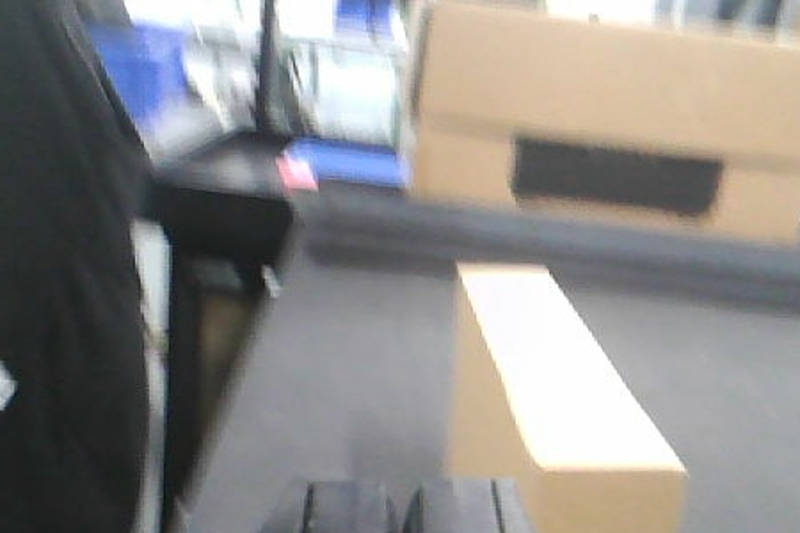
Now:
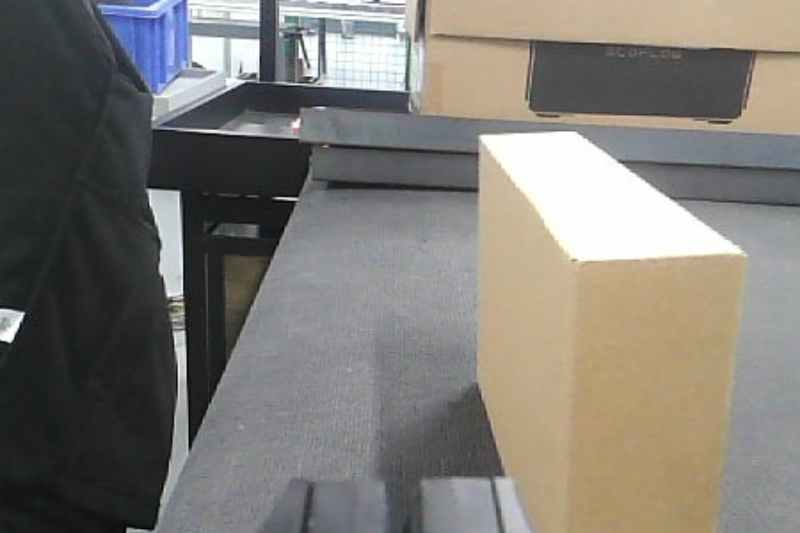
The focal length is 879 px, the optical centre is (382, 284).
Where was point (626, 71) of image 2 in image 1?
[607, 168]
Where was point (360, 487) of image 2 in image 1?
on the gripper
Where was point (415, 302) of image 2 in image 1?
[391, 400]
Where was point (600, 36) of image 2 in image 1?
[584, 133]
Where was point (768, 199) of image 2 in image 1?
[734, 300]
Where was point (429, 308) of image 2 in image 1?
[404, 407]
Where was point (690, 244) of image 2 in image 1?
[639, 453]
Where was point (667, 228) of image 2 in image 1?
[621, 426]
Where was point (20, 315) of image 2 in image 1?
[5, 372]
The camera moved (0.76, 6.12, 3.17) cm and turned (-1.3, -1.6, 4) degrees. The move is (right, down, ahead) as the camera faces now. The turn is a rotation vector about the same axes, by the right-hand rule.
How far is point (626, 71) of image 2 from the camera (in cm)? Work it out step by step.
Match in image 1: (607, 168)
Lens distortion: small
With the camera's turn undone = (607, 168) rotated by (1.3, 1.6, -4) degrees = (625, 130)
Shift in y = 130 - 71 = 59 px
Pixels from centre = 130 - 284 = -154 px
Depth = (focal length × move down - pixels from centre × move ahead) / shift = (879 × 6.12 - (-154) × 3.17) / 59 = (5379.48 - (-488.18)) / 59 = 5867.66 / 59 = 99.5 cm
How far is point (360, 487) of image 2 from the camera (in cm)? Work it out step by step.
Match in image 1: it moves with the camera, so can't triangulate
Depth by eye ≈ 10.1 cm
